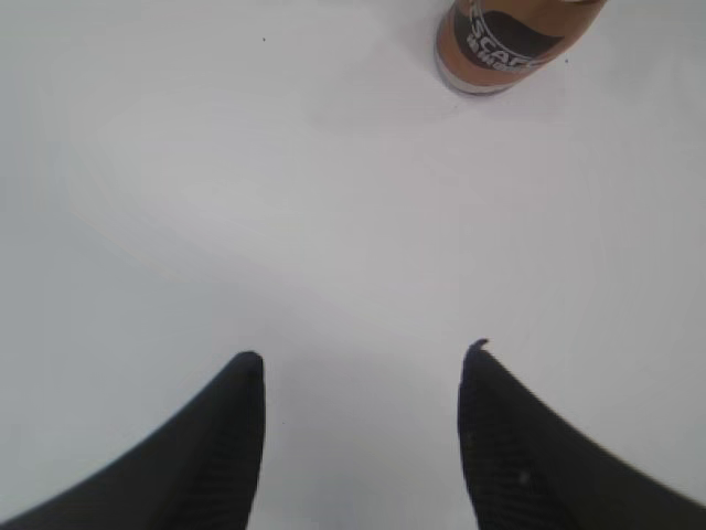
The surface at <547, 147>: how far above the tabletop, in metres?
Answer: About 0.000 m
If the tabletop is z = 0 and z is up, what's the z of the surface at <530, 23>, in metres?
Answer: About 0.085 m
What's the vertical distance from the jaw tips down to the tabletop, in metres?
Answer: About 0.186 m
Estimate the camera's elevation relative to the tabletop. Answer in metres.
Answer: About 0.305 m
